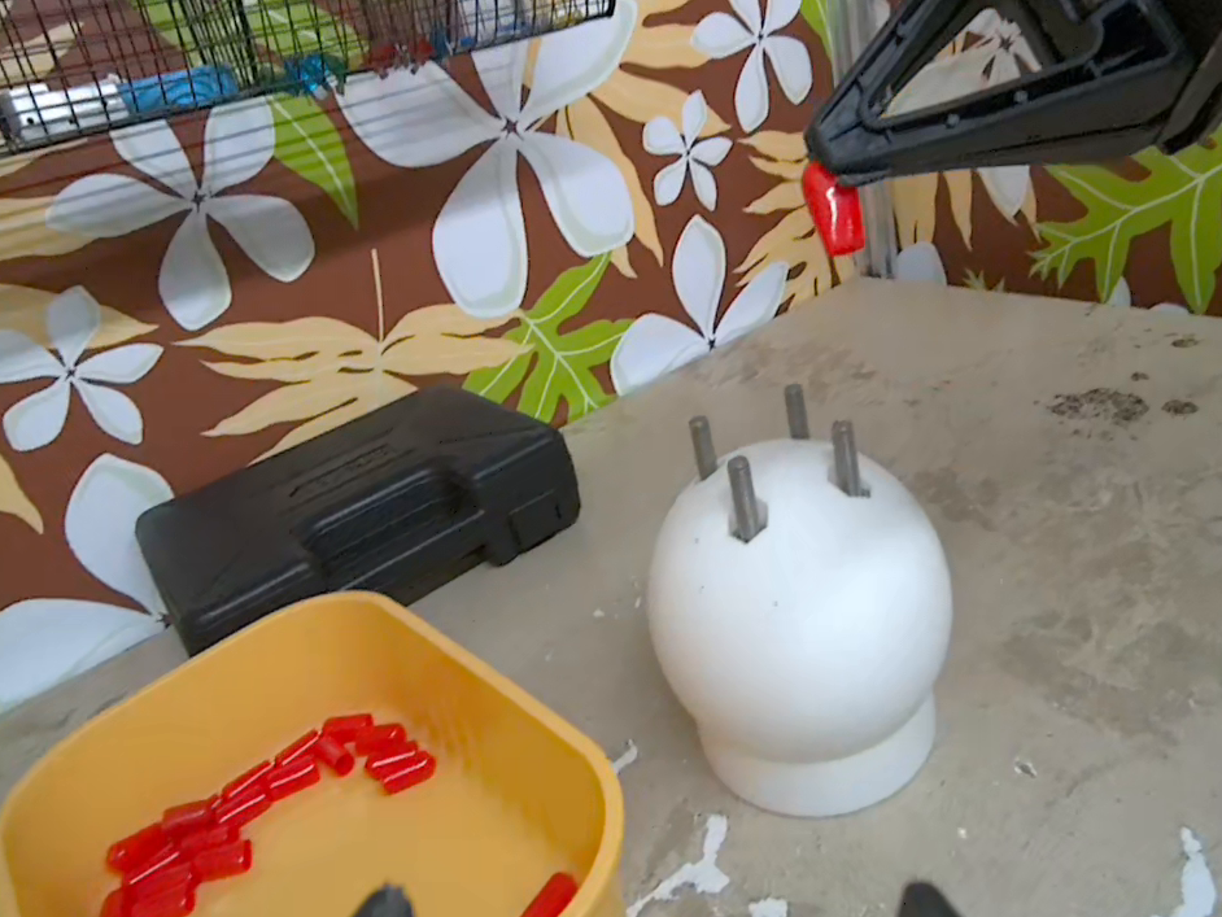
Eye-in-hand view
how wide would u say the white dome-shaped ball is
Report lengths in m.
0.108 metres
